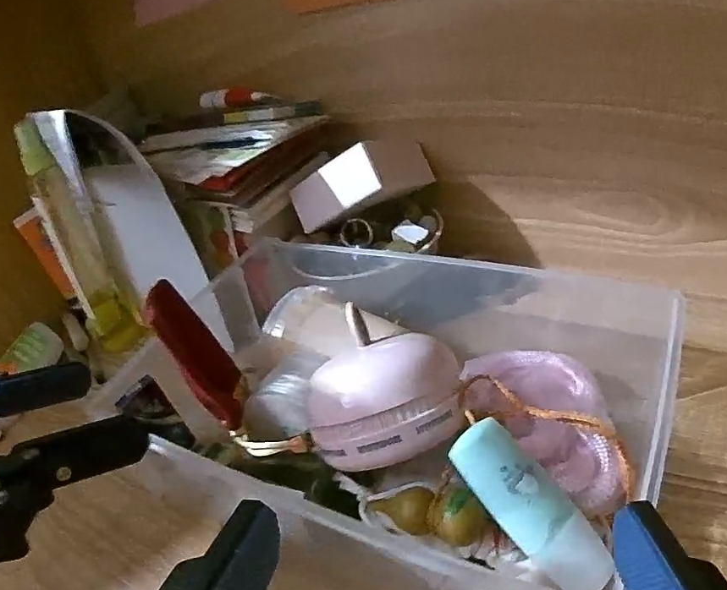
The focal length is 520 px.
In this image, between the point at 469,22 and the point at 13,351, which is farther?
the point at 13,351

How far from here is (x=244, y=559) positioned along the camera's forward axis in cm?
9.0

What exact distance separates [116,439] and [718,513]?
0.857 feet

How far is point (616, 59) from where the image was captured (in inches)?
10.44

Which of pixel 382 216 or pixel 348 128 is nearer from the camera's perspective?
pixel 382 216

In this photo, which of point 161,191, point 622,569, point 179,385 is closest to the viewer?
point 622,569

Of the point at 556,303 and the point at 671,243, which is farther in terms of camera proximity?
the point at 671,243

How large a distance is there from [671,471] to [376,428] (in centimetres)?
16.0

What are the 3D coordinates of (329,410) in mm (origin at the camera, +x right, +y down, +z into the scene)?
(-12, 40, 179)

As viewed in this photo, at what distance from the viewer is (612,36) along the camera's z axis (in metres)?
0.26

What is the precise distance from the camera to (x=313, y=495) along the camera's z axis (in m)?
0.20

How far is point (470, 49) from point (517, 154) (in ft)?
0.26

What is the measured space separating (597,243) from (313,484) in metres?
0.26

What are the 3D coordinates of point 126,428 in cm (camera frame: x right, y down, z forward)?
(-8.8, 4.5, 17.3)

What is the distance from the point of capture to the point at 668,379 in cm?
17.4

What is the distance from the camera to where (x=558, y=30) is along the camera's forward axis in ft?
0.90

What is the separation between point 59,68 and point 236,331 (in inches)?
14.49

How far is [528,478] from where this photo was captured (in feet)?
0.50

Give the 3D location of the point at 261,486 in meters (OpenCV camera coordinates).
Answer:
(-0.039, 0.068, 0.179)

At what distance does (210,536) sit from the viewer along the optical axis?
0.828 ft

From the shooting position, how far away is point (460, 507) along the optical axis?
0.504ft

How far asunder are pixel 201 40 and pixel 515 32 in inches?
10.56

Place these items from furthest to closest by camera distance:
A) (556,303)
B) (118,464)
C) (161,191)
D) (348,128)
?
1. (348,128)
2. (161,191)
3. (556,303)
4. (118,464)
